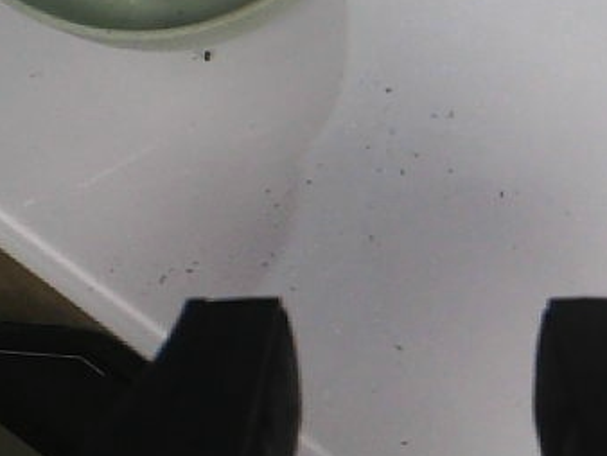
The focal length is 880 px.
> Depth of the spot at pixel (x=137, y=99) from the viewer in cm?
around 31.1 cm
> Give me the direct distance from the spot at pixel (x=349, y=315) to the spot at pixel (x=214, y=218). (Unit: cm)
around 5.6 cm
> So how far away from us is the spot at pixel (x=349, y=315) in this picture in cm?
around 29.4 cm
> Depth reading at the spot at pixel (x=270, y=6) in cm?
around 26.0 cm
